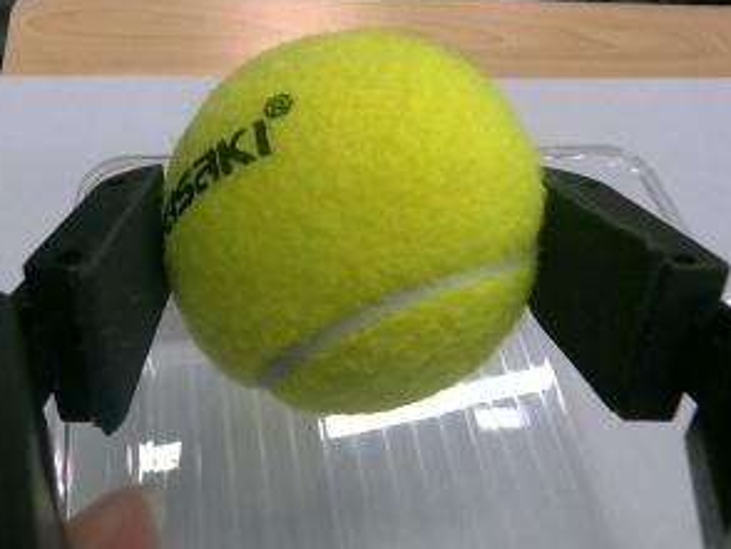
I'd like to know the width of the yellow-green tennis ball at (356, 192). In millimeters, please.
About 53 millimeters across.
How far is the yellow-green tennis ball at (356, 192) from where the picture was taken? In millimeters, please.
Somewhere near 63 millimeters.
